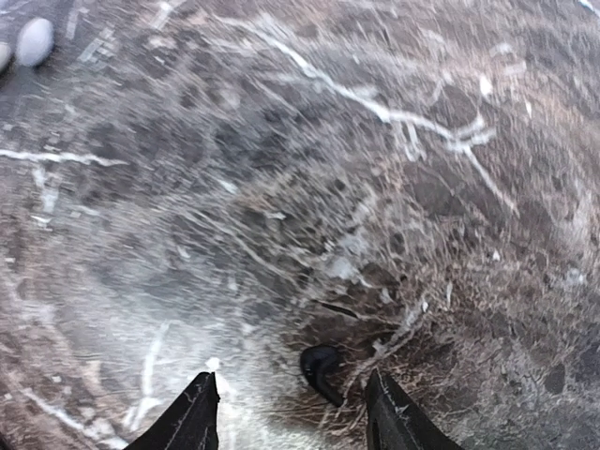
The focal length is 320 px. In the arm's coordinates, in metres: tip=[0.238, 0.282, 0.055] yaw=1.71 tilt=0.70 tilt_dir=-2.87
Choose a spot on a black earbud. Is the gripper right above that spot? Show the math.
Black earbud: at (320, 360)
Going straight down, the gripper lands at: (303, 364)
Offset right in the image ~ 0.007 m
Offset up in the image ~ 0.002 m
Image right, in the arm's axes = (cos(yaw), sin(yaw)) = (cos(1.71), sin(1.71)) = (-0.139, 0.990)
Image up, in the arm's axes = (-sin(yaw), cos(yaw)) = (-0.990, -0.139)
Move = offset right * image right + offset up * image up = 0.007 * (-0.139, 0.990) + 0.002 * (-0.990, -0.139) = (-0.003, 0.007) m
Target = tip + move = (0.238, 0.282) + (-0.003, 0.007) = (0.235, 0.289) m
Length of the move = sqrt((-0.003)**2 + 0.007**2) = 0.008 m
Lined up (within 0.02 m)? 0.008 < 0.02, so yes
